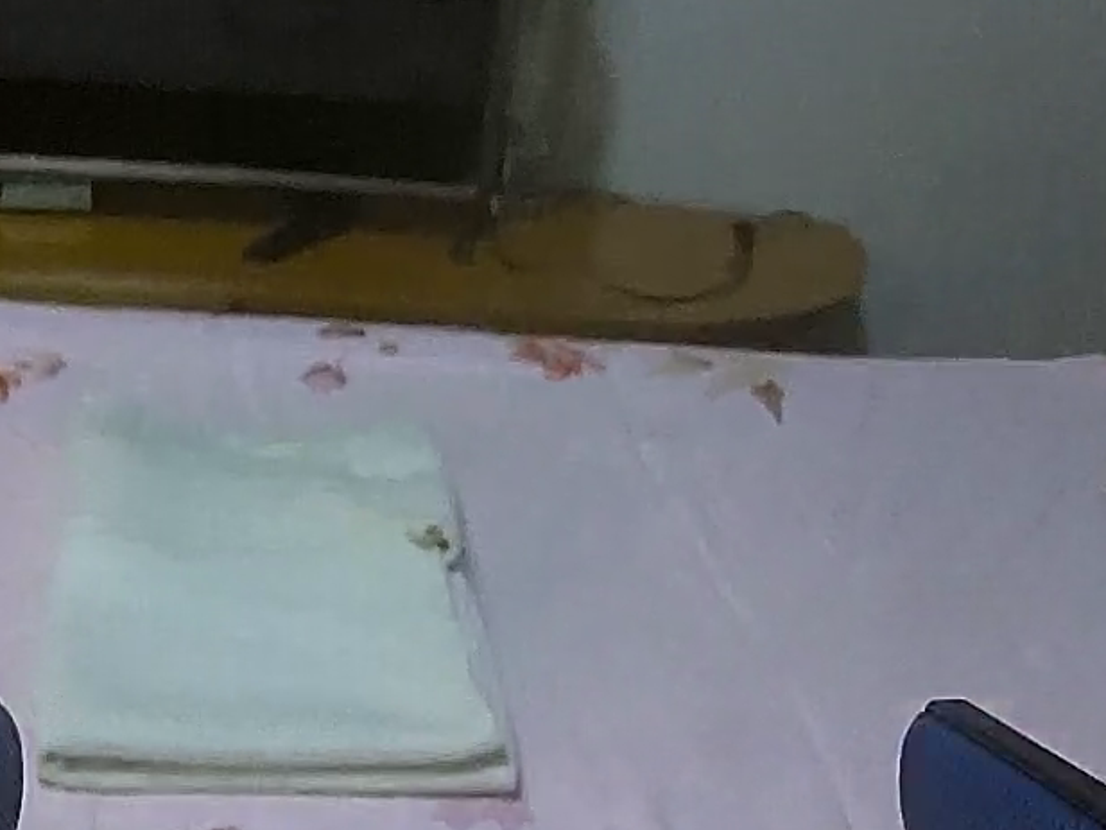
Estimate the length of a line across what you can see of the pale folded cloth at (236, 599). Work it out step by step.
Actual span ≈ 19.9 cm
Endpoints: (46, 598), (478, 602)
Apparent span = sqrt((478 - 46)^2 + (602 - 598)^2) = 432 px
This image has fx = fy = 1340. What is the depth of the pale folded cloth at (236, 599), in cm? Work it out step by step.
Distance from the camera = focal length * actual span / apparent span = 1340 * 19.9 / 432 = 61.7 cm
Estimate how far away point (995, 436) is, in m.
0.918
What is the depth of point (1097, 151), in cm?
171.0
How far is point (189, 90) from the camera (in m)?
1.267
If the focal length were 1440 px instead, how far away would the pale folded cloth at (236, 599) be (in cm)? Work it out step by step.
Distance from the camera = focal length * actual span / apparent span = 1440 * 19.9 / 432 = 66.3 cm
